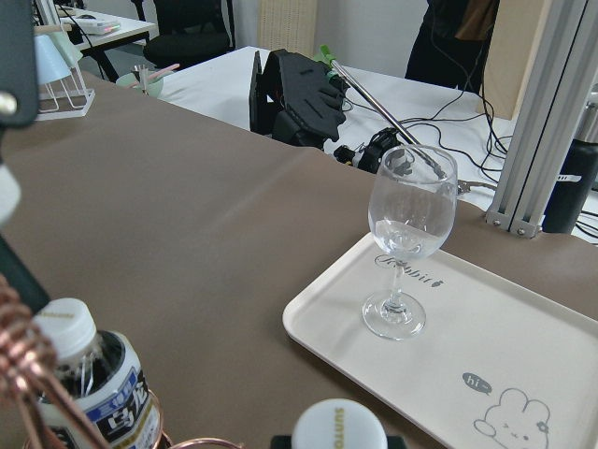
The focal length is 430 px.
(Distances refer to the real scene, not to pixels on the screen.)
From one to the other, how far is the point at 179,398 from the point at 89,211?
0.37 metres

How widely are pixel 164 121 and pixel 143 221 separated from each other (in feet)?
1.14

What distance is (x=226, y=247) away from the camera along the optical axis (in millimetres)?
585

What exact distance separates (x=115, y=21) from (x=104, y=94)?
119.2cm

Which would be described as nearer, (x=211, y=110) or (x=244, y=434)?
(x=244, y=434)

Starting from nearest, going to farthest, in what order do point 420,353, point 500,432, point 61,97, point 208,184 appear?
1. point 500,432
2. point 420,353
3. point 208,184
4. point 61,97

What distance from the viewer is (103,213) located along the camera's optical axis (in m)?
0.65

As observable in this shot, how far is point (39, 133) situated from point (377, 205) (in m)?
0.80

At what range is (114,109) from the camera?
37.96 inches

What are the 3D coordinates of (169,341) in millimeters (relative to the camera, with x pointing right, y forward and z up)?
(-141, 466, -128)

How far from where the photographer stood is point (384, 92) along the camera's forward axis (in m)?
1.28

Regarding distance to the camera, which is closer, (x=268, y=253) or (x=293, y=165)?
(x=268, y=253)

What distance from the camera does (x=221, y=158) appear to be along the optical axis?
30.64 inches

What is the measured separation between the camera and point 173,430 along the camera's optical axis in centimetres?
39.0

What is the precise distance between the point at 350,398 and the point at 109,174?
0.56m

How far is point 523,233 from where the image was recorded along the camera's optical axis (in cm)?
57.6

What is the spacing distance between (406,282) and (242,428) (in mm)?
254

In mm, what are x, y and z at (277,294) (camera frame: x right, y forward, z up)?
(-28, 515, -85)

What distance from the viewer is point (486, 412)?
0.39m

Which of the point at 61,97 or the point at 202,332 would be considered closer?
the point at 202,332

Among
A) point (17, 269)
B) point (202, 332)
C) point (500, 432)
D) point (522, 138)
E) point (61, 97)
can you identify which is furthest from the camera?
point (61, 97)

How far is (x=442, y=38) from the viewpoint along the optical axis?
1.45 metres

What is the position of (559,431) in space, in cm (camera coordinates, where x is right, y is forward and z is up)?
(22.8, 37.7, -18.3)
